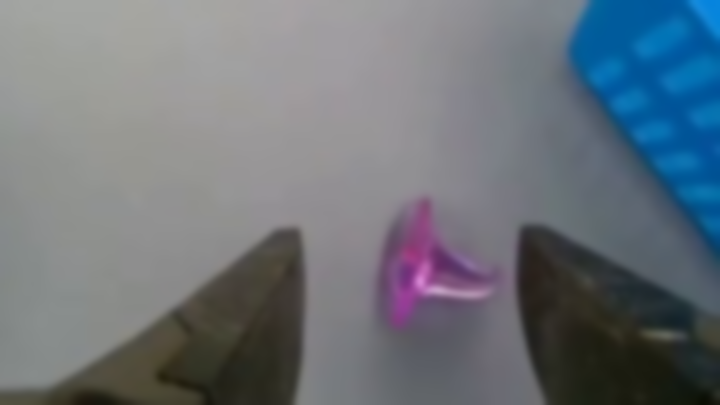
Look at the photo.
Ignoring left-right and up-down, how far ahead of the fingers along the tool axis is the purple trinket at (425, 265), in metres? 0.018
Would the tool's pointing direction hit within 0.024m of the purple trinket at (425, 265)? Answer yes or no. Yes.
